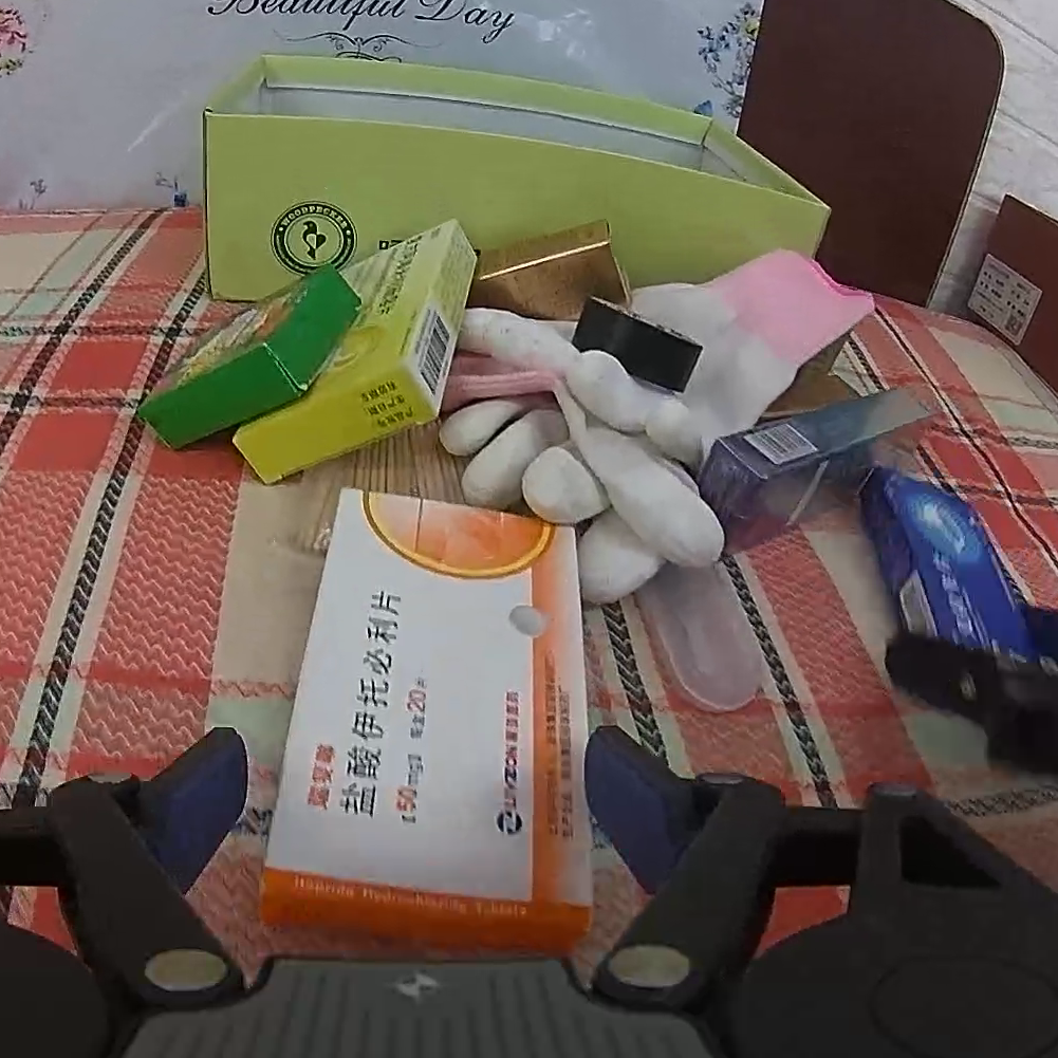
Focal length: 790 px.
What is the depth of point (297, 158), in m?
0.28
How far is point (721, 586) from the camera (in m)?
0.24
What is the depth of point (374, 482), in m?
0.25
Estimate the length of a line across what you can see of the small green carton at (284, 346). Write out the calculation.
Physical span ≈ 8.1 cm
Endpoints: (152, 426), (359, 301)
Span in the image = √((359 - 152)² + (426 - 301)²) = 242 px
